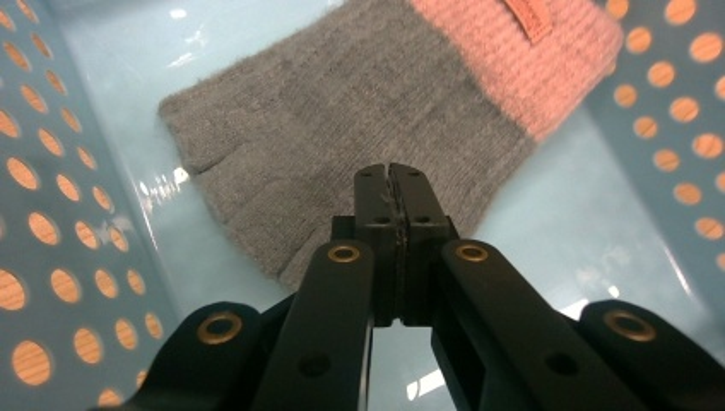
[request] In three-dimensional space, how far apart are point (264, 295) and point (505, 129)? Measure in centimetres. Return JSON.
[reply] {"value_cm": 12.4}
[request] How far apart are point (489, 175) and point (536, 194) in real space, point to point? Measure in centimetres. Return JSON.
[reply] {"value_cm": 2.4}
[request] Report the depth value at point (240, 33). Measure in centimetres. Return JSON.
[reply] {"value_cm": 16.7}
